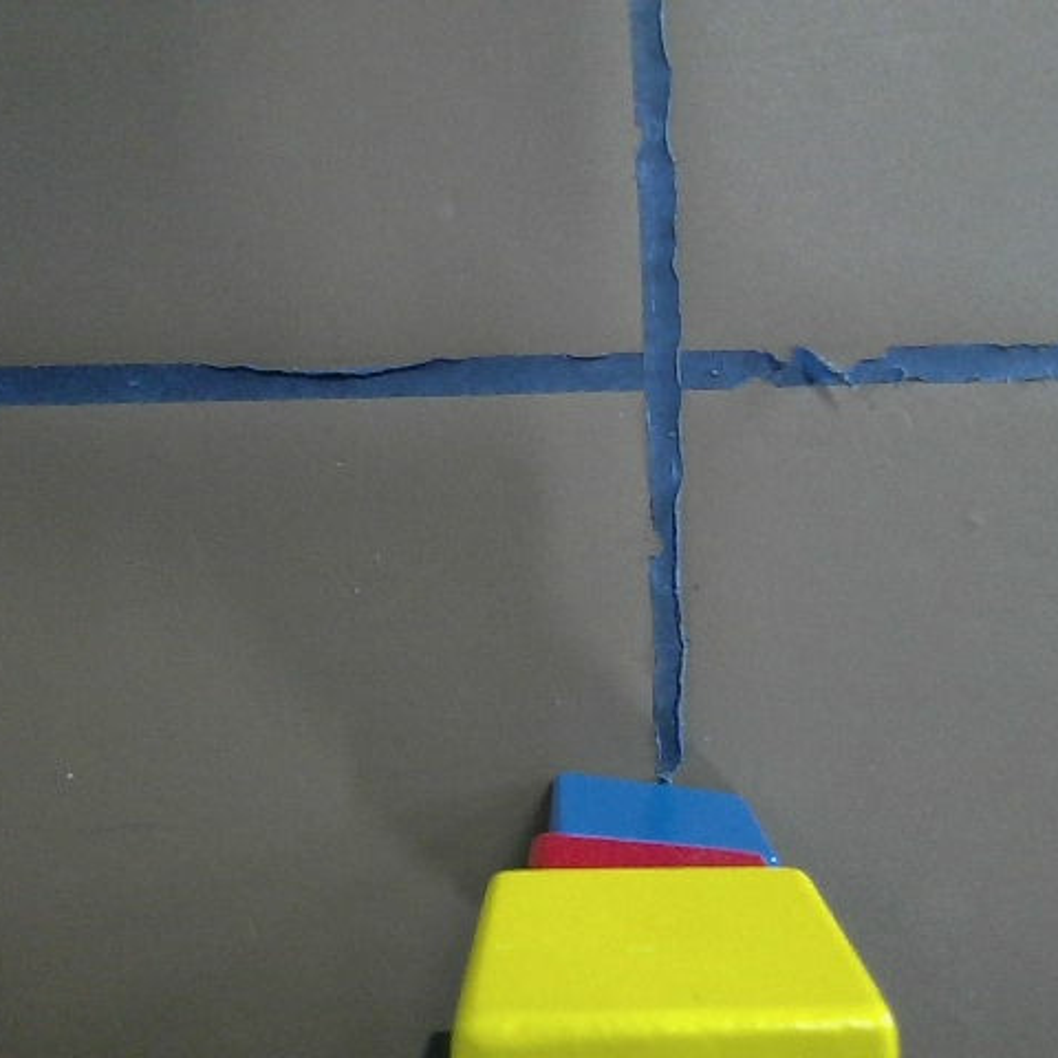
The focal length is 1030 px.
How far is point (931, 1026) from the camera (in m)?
0.272
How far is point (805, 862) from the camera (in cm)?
27.0
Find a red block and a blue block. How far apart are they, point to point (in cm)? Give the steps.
Red block: at (552, 849), depth ≈ 21.1 cm
Blue block: at (596, 805), depth ≈ 24.2 cm
Gap in the image plane ≈ 0.9 cm
Depth gap = 24.2 − 21.1 = 3.1 cm
Straight-line distance = √(gap in the image plane² + depth gap²) = √(0.9² + 3.1²) = 3.2 cm
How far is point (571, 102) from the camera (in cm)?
26.1
